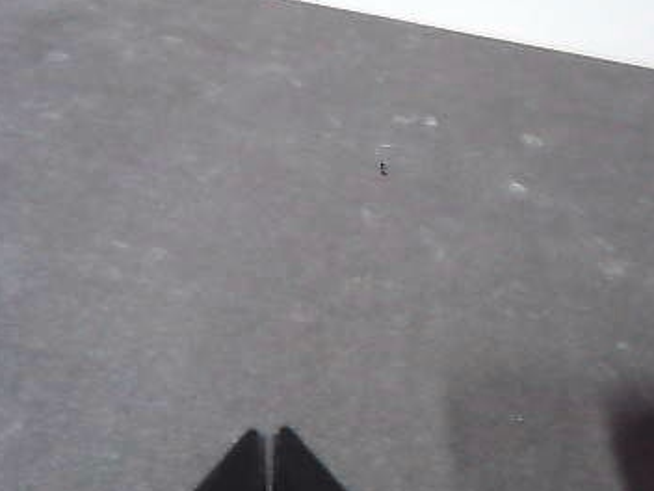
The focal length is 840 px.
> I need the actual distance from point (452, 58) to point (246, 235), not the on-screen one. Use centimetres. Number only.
34.1
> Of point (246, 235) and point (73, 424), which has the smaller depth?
point (73, 424)
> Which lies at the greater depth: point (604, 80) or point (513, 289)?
point (604, 80)
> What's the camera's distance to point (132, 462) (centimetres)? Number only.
27.3
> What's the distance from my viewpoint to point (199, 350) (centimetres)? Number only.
32.6
